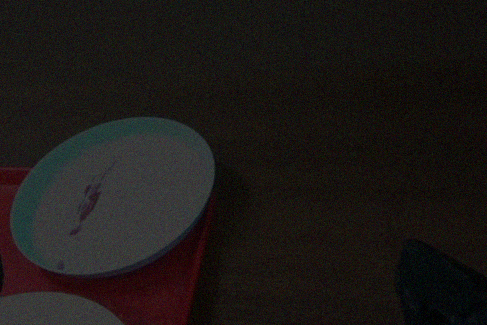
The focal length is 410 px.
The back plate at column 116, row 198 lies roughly 0.294 m from the fingertips.
